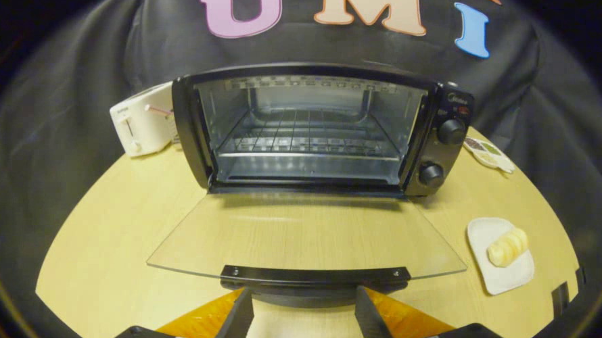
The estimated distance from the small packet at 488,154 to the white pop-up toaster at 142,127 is 80.1cm.
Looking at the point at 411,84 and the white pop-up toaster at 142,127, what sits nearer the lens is the point at 411,84.
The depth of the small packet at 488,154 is 41.4cm.
